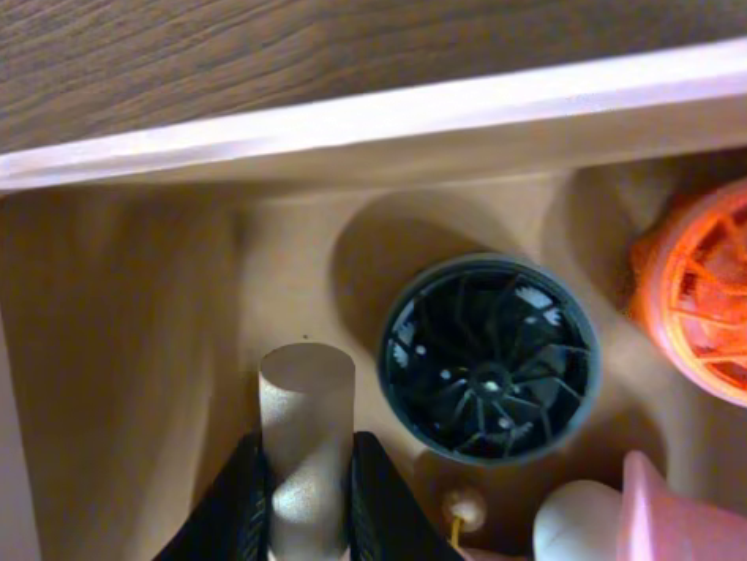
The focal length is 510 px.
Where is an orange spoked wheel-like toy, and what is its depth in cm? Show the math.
Pixel: (725, 302)
Edge pixels: (724, 188), (724, 397)
Apparent size = 397 - 188 = 209 px
True size ≈ 4.5 cm
Depth = focal length × true size / apparent size = 510 × 4.5 / 209 = 11.0 cm
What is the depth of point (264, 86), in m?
0.154
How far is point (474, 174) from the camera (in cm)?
13.8
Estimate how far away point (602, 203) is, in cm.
13.5
